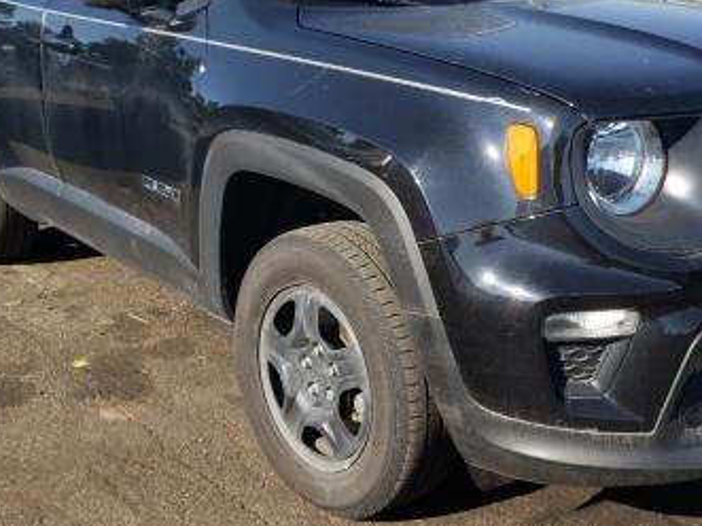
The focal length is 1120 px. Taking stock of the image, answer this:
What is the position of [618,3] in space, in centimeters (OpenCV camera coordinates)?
(87, -85, 356)

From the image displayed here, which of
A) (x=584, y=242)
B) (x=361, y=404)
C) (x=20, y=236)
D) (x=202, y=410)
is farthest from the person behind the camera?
(x=20, y=236)

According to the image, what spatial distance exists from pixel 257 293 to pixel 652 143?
124 cm

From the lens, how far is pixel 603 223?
8.17 feet

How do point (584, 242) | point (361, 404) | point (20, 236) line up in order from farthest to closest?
1. point (20, 236)
2. point (361, 404)
3. point (584, 242)

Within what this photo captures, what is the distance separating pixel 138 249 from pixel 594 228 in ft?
6.41

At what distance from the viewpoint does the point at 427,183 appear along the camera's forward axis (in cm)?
264

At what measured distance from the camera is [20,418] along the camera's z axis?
3915mm

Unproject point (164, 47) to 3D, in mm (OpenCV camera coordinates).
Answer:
(-598, -692, 3596)

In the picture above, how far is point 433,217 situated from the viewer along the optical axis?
2621mm

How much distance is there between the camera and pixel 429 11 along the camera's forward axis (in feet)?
10.7

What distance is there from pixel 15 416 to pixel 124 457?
1.73ft

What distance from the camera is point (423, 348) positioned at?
2.71 m

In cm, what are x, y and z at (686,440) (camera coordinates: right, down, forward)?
(77, 41, 257)

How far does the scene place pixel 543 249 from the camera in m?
2.47

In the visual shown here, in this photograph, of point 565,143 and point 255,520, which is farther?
point 255,520

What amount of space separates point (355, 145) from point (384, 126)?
0.35ft

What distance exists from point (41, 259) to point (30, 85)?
1403mm

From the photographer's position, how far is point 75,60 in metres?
4.12

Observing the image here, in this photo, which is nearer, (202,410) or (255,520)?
(255,520)

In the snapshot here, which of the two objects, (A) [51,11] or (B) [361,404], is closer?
(B) [361,404]

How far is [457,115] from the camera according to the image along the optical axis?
8.56 ft

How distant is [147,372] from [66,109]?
1.03 metres
